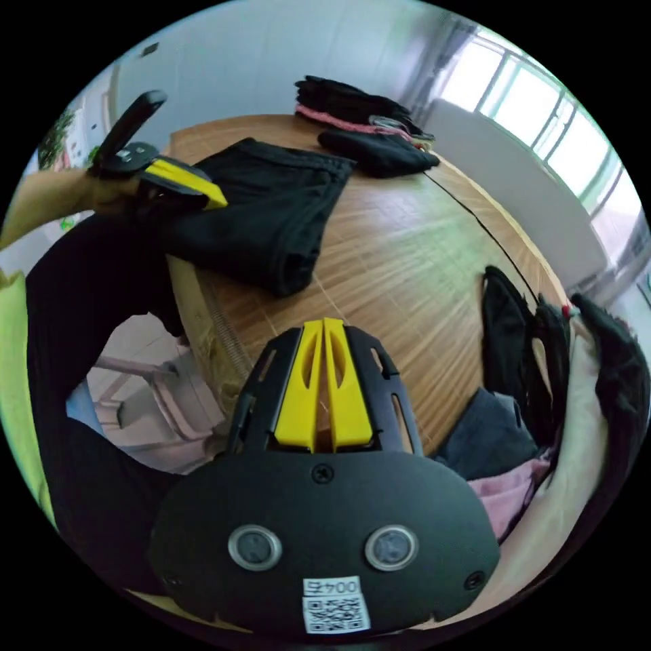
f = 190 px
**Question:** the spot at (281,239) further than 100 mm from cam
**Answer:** yes

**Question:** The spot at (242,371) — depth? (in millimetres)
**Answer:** about 162 mm

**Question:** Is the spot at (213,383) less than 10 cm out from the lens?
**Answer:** no

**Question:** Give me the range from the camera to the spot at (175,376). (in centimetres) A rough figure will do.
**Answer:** about 61 cm

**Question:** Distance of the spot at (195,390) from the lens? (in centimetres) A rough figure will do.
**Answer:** about 61 cm

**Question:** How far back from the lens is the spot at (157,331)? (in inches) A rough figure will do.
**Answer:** about 27 in

